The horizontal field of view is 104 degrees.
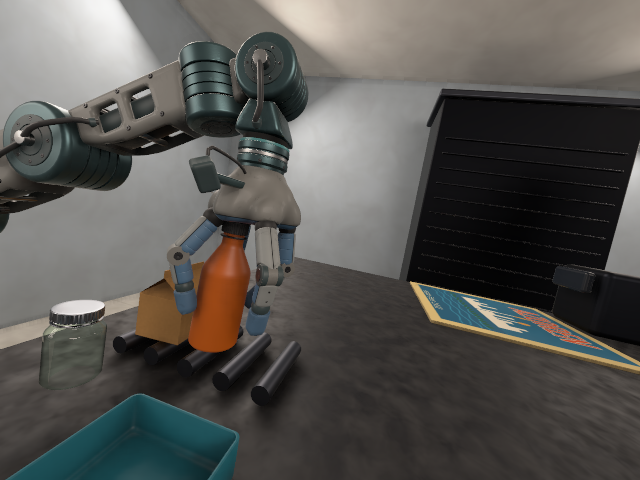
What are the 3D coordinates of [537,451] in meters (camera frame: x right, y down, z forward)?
(0.347, 0.338, 0.402)

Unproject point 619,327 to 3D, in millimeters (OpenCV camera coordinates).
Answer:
(1307, 382, 1099)

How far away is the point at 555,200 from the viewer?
219.6cm

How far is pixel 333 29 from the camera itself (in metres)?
2.51

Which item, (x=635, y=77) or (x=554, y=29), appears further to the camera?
(x=635, y=77)

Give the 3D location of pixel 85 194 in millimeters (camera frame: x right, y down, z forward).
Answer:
(-1915, -372, 2056)

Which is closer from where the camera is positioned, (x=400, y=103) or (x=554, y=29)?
(x=554, y=29)

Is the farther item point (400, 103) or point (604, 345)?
point (400, 103)

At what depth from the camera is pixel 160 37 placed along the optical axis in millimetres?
2406

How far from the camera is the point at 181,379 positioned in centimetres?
42.1

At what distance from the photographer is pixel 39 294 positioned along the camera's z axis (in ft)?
6.21

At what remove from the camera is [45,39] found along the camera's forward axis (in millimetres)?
1667

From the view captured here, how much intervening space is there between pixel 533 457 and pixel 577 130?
9.347ft

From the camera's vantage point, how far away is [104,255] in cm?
229.2

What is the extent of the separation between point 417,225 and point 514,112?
1278mm

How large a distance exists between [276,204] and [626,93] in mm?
4301

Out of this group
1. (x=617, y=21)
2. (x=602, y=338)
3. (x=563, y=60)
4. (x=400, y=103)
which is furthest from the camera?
(x=400, y=103)

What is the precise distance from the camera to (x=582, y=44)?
7.146 ft

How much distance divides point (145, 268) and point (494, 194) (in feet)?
11.78

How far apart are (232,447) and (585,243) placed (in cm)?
303.6

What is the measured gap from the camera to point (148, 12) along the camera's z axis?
7.407ft

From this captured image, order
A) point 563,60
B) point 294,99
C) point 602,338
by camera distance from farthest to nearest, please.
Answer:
point 563,60 → point 602,338 → point 294,99

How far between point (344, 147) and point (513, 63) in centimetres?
189.6
